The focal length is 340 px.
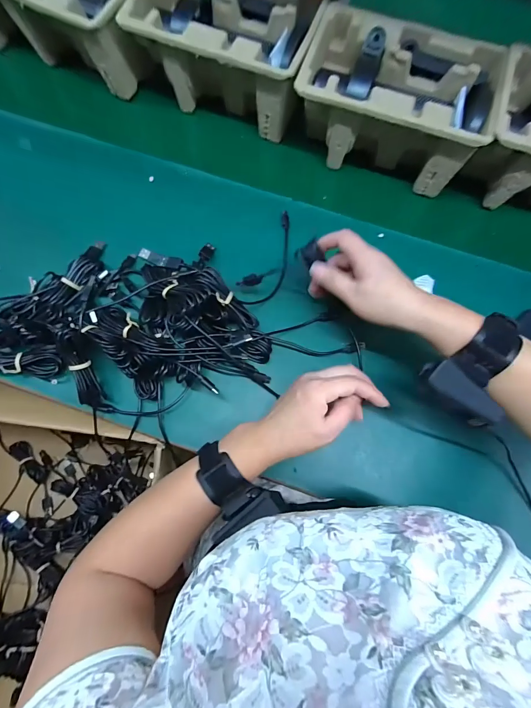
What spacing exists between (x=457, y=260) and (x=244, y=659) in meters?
0.47

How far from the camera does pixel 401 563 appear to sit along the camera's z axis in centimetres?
20.3

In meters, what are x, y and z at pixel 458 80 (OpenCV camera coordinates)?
(0.232, -0.326, 0.404)

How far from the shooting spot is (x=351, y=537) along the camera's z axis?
0.23 meters

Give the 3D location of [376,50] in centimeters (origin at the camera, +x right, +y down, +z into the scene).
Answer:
(13.5, -36.9, 41.1)

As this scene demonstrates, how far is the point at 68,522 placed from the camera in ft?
1.90

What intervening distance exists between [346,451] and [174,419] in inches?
7.93

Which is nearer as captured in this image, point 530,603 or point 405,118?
point 530,603

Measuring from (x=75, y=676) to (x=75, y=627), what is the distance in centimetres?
6.0

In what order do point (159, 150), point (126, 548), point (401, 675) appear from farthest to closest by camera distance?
point (159, 150) > point (126, 548) > point (401, 675)

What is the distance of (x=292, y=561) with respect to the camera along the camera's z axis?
0.21 metres

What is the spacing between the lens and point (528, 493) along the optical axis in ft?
1.23

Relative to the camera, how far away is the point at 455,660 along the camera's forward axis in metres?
0.17

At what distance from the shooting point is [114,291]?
42.1cm

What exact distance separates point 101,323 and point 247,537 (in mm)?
278

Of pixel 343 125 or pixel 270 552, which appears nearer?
pixel 270 552

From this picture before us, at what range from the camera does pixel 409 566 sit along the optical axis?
20.1 cm

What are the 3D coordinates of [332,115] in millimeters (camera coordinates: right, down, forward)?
(81, -288, 407)

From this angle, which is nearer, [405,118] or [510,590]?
[510,590]

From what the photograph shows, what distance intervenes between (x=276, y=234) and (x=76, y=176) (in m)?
0.30

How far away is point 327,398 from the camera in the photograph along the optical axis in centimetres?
31.0

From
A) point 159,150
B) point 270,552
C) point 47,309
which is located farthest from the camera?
point 159,150

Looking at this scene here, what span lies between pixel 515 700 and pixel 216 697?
5.20 inches
